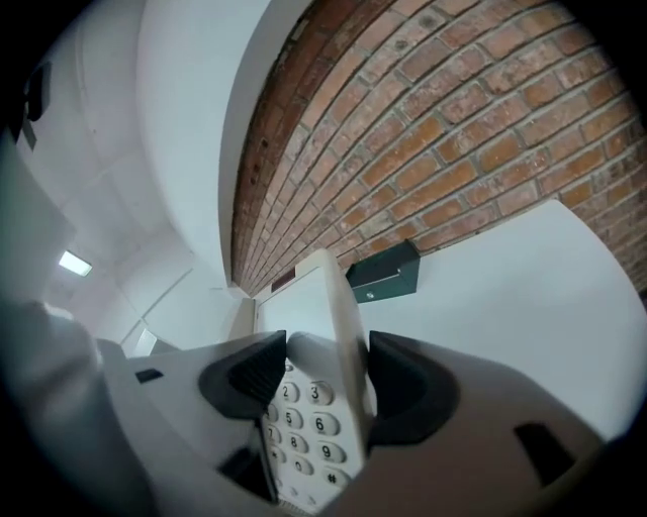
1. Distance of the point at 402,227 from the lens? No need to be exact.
40 cm or so.
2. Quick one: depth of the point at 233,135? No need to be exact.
It's 36 cm away.
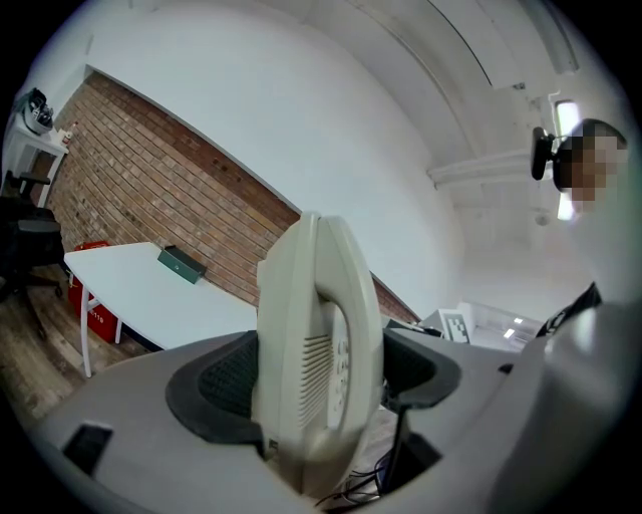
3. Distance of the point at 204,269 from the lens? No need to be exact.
76 cm or so.
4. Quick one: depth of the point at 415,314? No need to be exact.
It's 162 cm away.
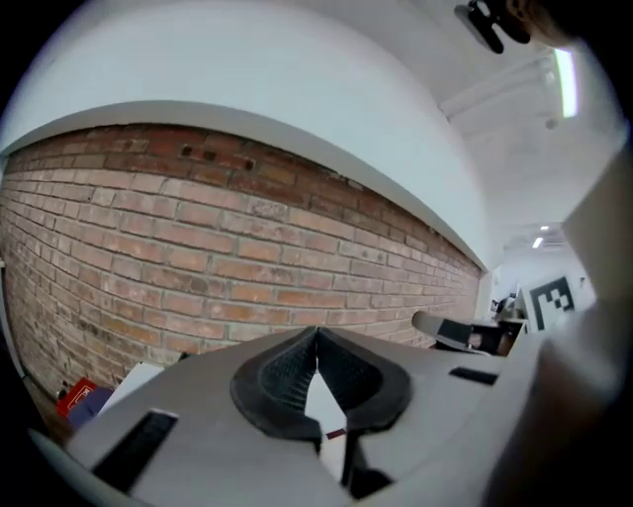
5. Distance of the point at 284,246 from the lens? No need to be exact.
42 cm or so.
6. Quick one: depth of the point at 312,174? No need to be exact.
It's 46 cm away.
